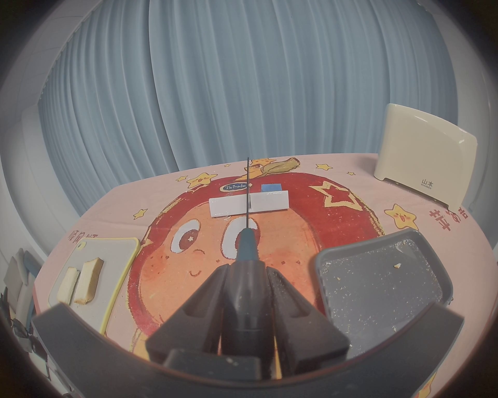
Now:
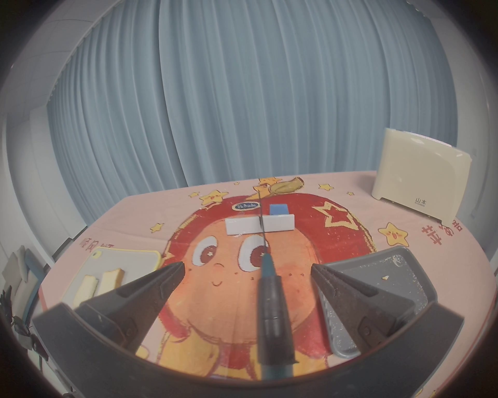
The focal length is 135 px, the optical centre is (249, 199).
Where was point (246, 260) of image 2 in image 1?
[230, 246]
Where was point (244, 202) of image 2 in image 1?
[233, 183]
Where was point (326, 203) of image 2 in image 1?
[325, 182]
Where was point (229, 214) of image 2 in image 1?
[216, 196]
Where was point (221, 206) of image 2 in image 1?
[208, 188]
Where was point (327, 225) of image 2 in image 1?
[326, 205]
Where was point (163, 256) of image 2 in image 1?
[142, 243]
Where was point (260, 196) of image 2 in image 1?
[251, 176]
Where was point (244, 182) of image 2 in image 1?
[236, 164]
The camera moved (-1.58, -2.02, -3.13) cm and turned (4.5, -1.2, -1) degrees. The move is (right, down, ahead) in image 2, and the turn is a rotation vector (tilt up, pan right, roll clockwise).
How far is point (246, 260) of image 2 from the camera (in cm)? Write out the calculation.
Match in image 1: (230, 246)
Lens distortion: small
Corrected for the turn = (230, 246) rotated by (-4.5, 1.2, 1) degrees = (231, 258)
Disparity in x = 231 - 246 = -15 px
Pixels from centre = 231 - 249 = -18 px
Depth = (focal length · move right - pixels from centre · move ahead) / disparity = (135 · (-1.58) - (-18) · (-3.13)) / (-15) = (-213.3 - 56.34) / (-15) = -269.64 / (-15) = 18.0 cm
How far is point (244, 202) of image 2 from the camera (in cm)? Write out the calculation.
Match in image 1: (233, 183)
Lens distortion: small
Corrected for the turn = (233, 183) rotated by (-4.5, 1.2, 1) degrees = (236, 193)
Disparity in y = 193 - 202 = -9 px, too small to triangulate
Depth ≈ 32.4 cm
